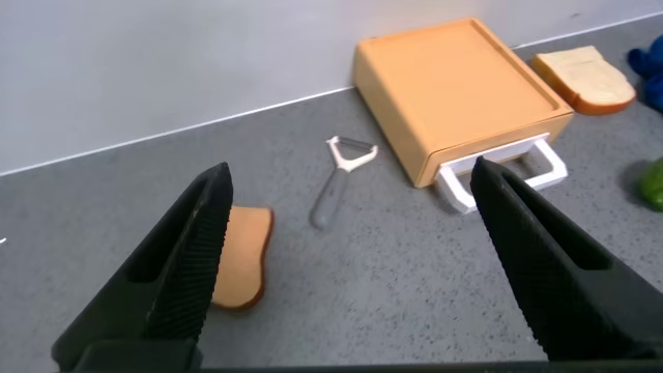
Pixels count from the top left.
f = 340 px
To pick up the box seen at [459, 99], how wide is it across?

20.4 cm

